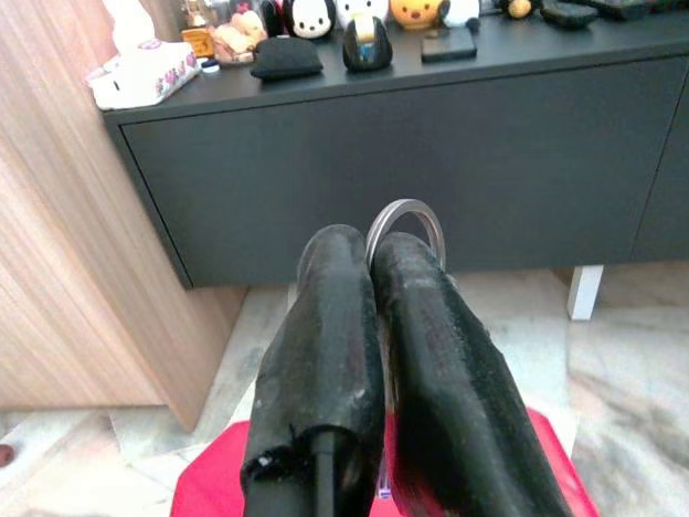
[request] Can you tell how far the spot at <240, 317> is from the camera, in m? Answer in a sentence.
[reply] Looking through the camera, the spot at <240, 317> is about 1.09 metres away.
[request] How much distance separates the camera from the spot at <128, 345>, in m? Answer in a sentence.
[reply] Seen from the camera, the spot at <128, 345> lies at a depth of 0.72 metres.
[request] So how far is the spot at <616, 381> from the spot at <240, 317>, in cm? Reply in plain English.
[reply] Straight-line distance, the spot at <616, 381> to the spot at <240, 317>: 80 centimetres.
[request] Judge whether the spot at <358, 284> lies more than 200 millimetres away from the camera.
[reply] No.
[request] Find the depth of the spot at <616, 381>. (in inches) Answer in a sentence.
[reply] In this image, the depth of the spot at <616, 381> is roughly 32 inches.
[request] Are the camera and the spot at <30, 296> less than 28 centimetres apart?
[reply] No.
